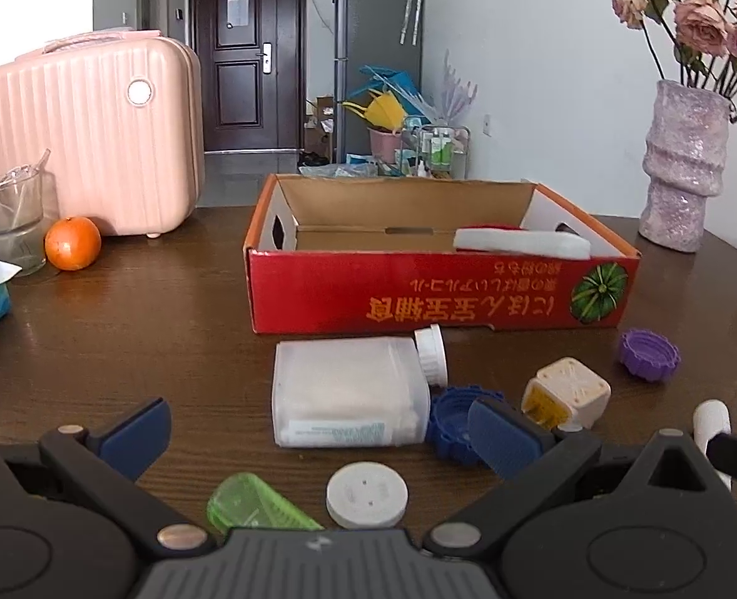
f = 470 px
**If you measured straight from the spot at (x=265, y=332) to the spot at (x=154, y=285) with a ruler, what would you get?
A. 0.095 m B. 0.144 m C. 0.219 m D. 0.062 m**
B

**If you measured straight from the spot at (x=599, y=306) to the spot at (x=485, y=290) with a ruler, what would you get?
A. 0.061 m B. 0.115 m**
B

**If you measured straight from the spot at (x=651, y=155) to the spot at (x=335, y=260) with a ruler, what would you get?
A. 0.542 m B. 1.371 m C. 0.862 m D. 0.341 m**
A

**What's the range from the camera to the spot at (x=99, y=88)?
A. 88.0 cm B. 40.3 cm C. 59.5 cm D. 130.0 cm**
B

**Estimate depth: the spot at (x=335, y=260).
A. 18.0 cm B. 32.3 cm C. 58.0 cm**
B

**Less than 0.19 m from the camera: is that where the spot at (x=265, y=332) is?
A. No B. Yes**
A

